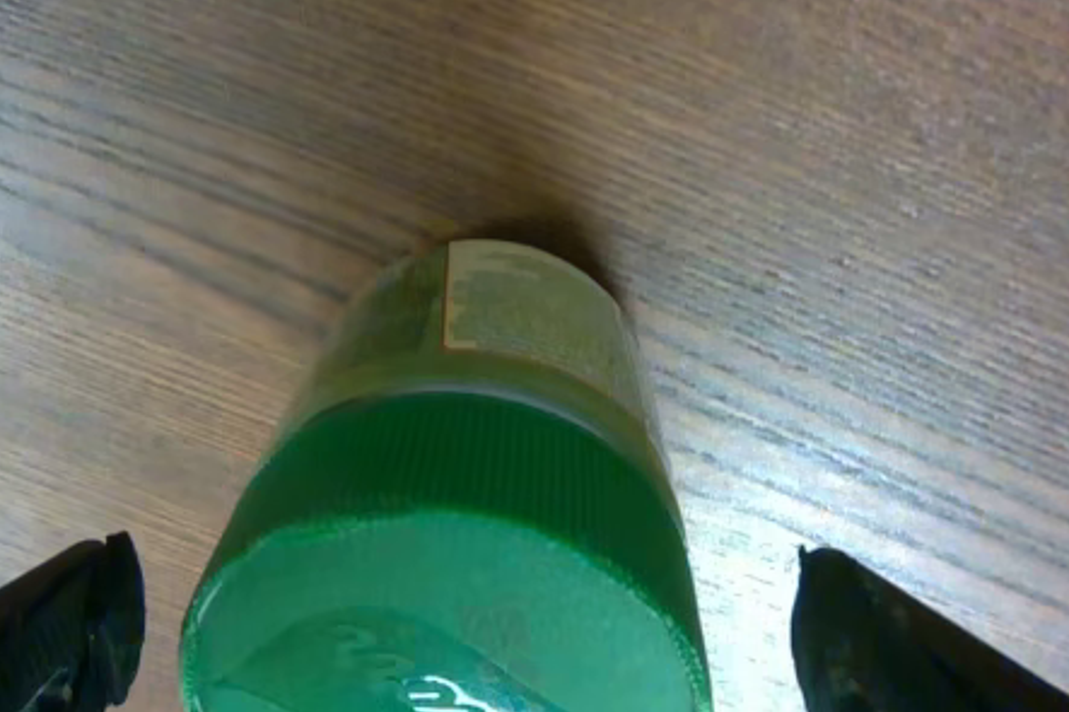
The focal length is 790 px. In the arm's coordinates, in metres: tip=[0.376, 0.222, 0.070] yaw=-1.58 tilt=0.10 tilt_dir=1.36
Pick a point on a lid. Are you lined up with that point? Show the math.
Lid: pixel (445, 594)
Going straight down, the gripper lands at: (445, 591)
Offset right in the image ≈ 0.002 m
Offset up in the image ≈ 0.014 m
Image right, in the arm's axes = (cos(yaw), sin(yaw)) = (cos(-1.58), sin(-1.58)) = (-0.009, -1.000)
Image up, in the arm's axes = (-sin(yaw), cos(yaw)) = (1.000, -0.009)
Move = offset right · image right + offset up · image up = 0.002 · (-0.009, -1.000) + 0.014 · (1.000, -0.009) = (0.014, -0.002) m
Target = tip + move = (0.376, 0.222) + (0.014, -0.002) = (0.390, 0.220) m
Length of the move = √(0.014² + (-0.002)²) = 0.014 m
Lined up (within 0.02 m)? 0.014 < 0.02, so yes
